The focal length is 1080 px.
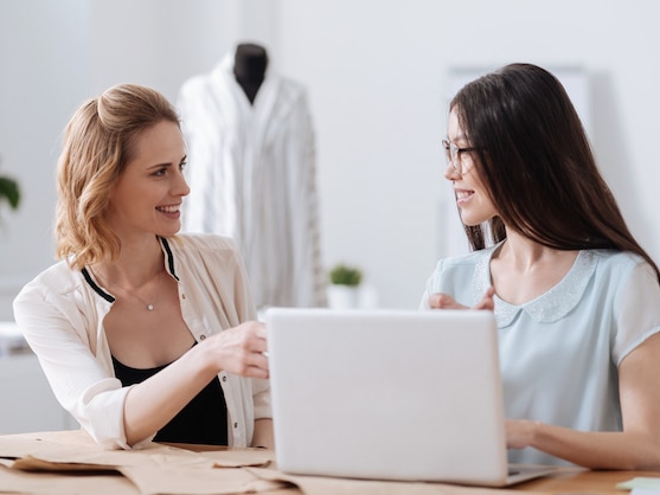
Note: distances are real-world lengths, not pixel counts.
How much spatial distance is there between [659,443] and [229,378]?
0.94m

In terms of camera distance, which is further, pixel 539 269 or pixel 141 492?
pixel 539 269

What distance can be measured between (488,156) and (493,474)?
641 mm

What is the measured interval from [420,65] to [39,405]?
2637 mm

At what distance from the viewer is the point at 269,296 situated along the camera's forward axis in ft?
13.3

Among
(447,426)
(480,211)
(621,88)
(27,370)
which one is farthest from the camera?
(621,88)

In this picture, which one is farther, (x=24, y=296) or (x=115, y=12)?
(x=115, y=12)

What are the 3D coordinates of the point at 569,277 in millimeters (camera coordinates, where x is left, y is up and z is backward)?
(-438, -55, -1969)

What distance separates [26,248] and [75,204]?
312 centimetres

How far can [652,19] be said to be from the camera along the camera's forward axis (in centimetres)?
492

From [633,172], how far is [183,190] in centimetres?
319

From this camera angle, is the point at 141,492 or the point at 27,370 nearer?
the point at 141,492

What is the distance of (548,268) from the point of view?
202 centimetres

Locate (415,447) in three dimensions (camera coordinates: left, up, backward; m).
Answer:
(-0.12, -0.28, -1.51)

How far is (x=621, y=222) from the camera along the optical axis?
1975mm

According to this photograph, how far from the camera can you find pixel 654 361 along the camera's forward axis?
182cm

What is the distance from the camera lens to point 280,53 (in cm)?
589

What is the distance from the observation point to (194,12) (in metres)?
5.75

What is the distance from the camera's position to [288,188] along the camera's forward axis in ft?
13.5

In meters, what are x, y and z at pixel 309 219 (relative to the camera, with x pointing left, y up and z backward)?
(0.08, 0.11, -4.13)

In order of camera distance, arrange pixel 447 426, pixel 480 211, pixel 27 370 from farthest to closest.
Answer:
pixel 27 370, pixel 480 211, pixel 447 426

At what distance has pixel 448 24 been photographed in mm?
5427

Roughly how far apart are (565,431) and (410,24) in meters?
4.11
